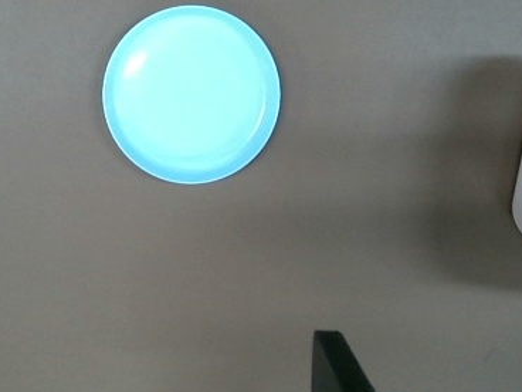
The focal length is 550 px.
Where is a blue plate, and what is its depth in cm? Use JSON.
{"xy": [190, 94], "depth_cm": 58.9}
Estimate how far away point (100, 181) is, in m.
0.61
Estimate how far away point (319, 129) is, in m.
0.60
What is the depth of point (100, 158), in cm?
60.4
